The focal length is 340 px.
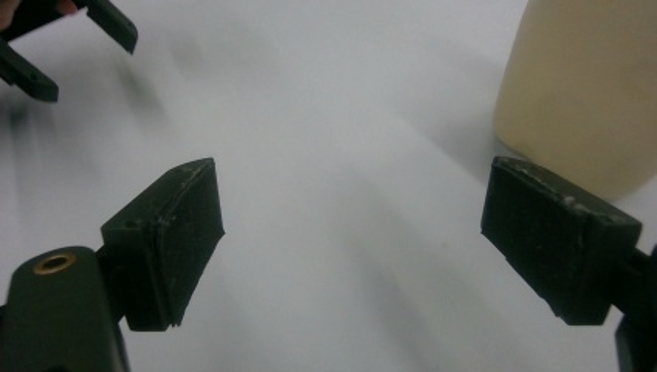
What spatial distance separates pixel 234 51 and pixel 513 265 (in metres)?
0.31

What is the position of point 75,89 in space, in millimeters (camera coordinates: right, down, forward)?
(-249, -95, 329)

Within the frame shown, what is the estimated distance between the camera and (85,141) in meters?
0.28

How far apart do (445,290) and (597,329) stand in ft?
0.21

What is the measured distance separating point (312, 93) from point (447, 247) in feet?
0.52

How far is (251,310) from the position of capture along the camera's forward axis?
0.18m

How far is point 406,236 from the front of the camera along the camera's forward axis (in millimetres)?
190

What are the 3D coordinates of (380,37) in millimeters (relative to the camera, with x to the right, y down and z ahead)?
(46, -130, 295)

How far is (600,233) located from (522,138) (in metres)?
0.14

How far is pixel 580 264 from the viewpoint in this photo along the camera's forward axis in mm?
69

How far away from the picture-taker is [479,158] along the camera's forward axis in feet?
0.69

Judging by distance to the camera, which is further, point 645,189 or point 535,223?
point 645,189

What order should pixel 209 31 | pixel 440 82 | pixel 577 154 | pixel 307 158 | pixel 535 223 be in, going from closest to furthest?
pixel 535 223
pixel 577 154
pixel 307 158
pixel 440 82
pixel 209 31

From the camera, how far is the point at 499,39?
0.27m

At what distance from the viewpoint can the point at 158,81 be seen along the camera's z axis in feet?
1.03

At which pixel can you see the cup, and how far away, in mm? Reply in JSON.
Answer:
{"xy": [589, 93], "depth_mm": 141}

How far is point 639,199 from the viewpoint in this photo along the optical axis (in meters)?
0.18

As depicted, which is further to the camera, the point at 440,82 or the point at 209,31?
the point at 209,31
